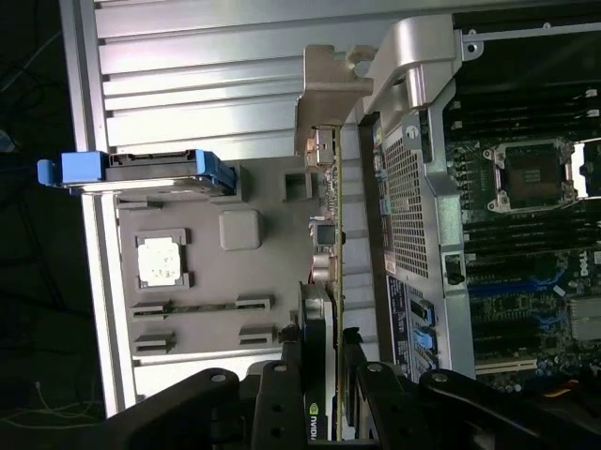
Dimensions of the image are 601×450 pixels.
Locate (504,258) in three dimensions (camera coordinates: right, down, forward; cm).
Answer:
(21.9, 3.1, 39.1)

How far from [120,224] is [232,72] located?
0.677 ft

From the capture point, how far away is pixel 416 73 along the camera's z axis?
246 millimetres

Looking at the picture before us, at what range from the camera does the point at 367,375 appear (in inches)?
4.11

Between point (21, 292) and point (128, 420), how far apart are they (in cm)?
148.6

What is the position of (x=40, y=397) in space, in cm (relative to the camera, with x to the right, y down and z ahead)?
(-90.7, 58.8, 128.1)

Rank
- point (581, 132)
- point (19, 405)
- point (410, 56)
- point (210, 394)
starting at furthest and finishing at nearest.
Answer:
point (19, 405) → point (581, 132) → point (410, 56) → point (210, 394)

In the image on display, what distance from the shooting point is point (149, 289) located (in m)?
0.387

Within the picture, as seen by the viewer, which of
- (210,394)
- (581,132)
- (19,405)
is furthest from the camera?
(19,405)

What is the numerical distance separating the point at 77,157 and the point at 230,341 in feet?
0.800

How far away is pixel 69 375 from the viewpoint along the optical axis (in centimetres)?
127.0

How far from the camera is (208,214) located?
15.78 inches

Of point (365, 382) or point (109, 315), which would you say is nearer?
point (365, 382)

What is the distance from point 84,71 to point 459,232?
0.416 metres

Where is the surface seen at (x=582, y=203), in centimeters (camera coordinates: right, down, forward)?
(30.3, -2.8, 39.1)

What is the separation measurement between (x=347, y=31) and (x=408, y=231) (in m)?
0.242

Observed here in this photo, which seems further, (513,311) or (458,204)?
(513,311)

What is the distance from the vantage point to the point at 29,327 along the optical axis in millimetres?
1253

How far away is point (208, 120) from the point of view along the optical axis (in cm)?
40.5

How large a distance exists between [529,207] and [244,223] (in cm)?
31.2

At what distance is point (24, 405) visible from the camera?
1284 millimetres

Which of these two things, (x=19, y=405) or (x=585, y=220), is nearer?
(x=585, y=220)

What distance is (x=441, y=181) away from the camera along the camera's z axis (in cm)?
25.0
